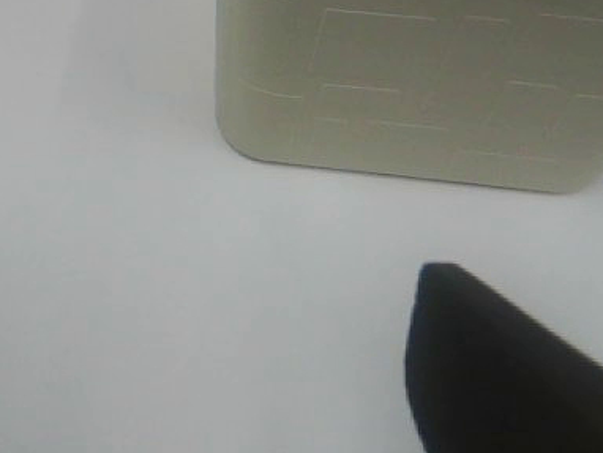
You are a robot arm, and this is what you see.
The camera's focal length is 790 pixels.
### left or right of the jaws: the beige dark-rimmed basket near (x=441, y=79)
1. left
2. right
2

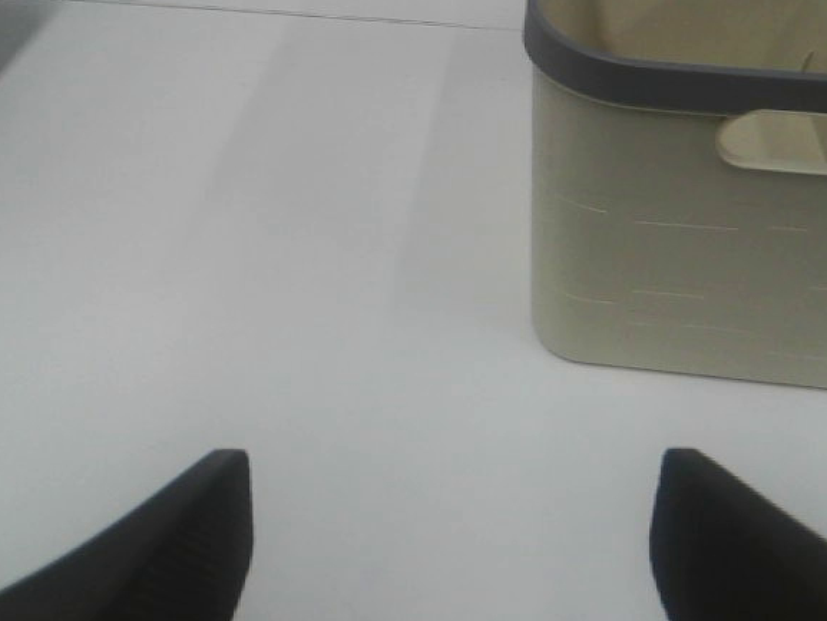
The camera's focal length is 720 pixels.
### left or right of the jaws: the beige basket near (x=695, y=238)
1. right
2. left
1

